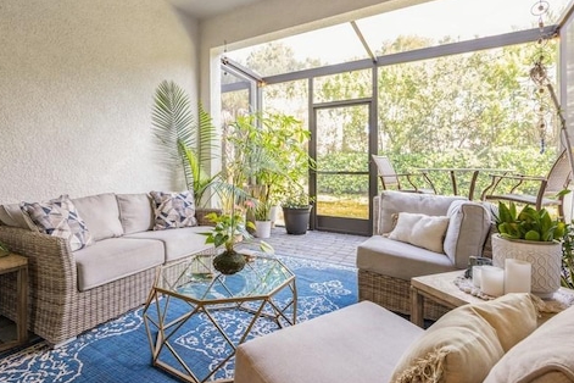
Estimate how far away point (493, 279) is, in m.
1.432
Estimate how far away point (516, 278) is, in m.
1.353
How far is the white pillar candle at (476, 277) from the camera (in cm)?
152.7
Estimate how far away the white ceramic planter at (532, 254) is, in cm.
138.0
